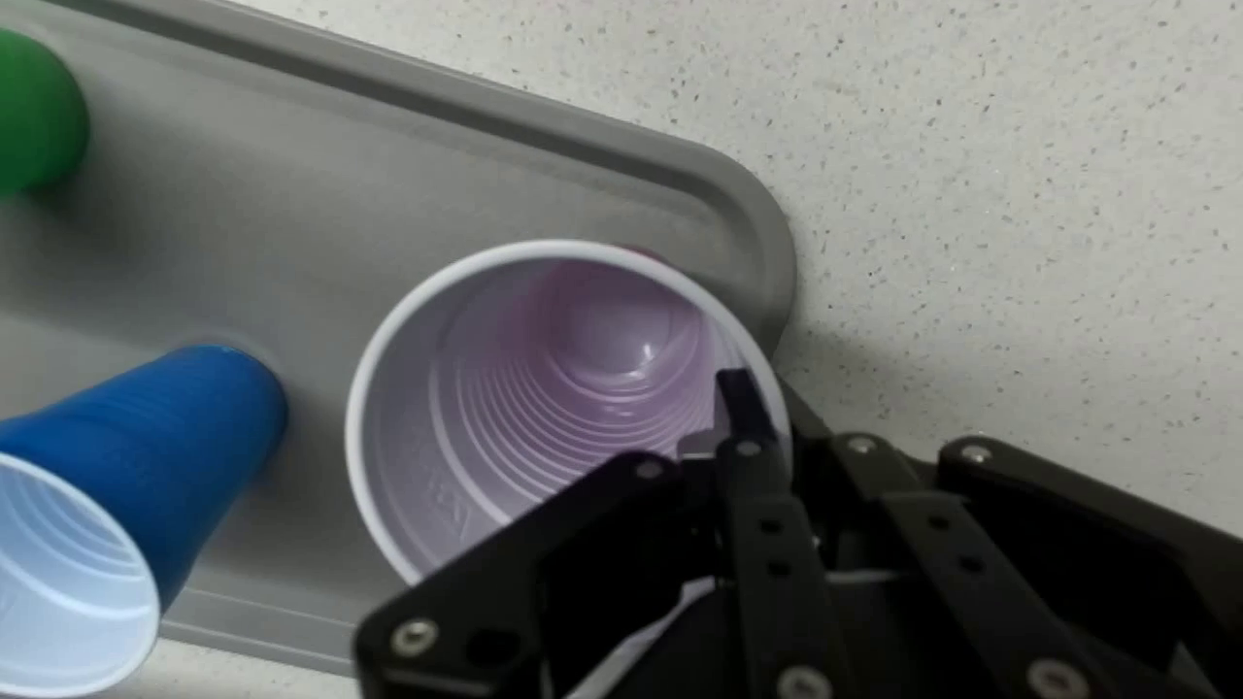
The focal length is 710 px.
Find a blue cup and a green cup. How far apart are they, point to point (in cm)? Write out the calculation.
Blue cup: at (185, 428), depth ≈ 25.0 cm
Green cup: at (39, 112), depth ≈ 24.9 cm
Gap across the image ≈ 12.3 cm
Depth gap = 25.0 − 24.9 = 0.1 cm
Distance = √(gap across the image² + depth gap²) = √(12.3² + 0.1²) = 12.3 cm
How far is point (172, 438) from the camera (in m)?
0.241
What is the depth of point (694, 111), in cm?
27.4
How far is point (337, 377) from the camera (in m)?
0.315
